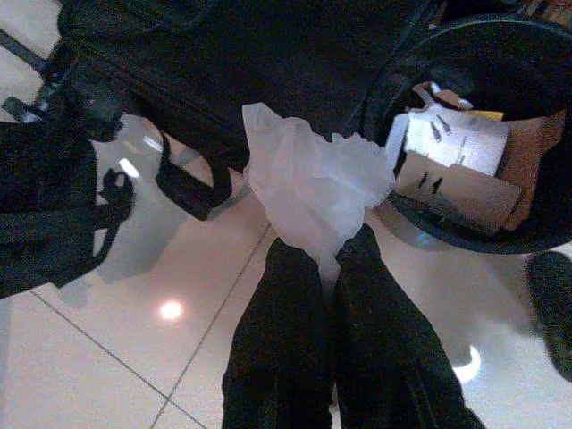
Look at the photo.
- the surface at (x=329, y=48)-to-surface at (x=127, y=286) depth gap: 10.2 inches
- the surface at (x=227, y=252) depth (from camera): 26.1 inches
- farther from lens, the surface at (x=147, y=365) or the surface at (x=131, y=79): the surface at (x=147, y=365)
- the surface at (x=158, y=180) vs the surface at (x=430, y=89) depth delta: 8.6 inches
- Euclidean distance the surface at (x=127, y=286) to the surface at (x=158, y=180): 8.3 inches
